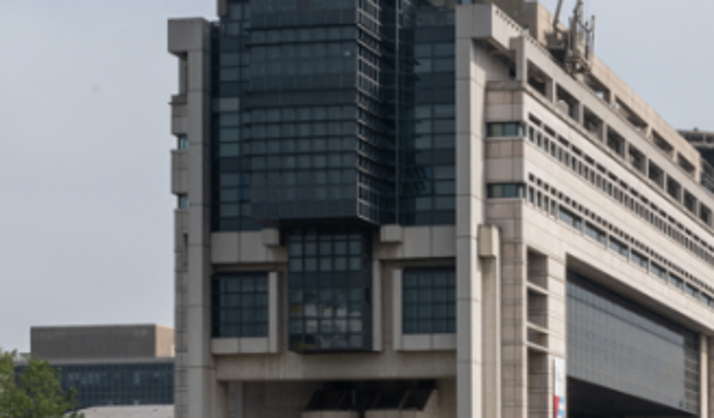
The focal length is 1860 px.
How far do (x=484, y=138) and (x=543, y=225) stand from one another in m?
4.47

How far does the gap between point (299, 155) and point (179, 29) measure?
891cm

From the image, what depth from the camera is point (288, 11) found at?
240ft

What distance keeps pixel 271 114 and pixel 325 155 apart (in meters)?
2.88

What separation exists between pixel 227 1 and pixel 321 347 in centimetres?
1517

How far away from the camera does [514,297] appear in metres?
72.5

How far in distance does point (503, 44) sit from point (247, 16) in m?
10.4

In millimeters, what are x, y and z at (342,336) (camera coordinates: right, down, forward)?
(-546, 4922, 72287)

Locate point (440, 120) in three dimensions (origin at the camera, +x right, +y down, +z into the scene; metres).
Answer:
(3.29, -3.46, 73.37)

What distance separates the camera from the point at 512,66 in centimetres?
7596

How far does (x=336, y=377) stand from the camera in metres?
73.8

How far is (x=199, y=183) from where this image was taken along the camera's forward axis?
7530cm

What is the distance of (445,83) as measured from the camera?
241 feet

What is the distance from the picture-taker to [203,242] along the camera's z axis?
7486cm

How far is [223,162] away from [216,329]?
673 centimetres

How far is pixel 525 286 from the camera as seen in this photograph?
2862 inches

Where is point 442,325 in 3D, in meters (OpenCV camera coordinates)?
(3.33, 4.52, 72.38)

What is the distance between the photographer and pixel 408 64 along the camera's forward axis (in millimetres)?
74665
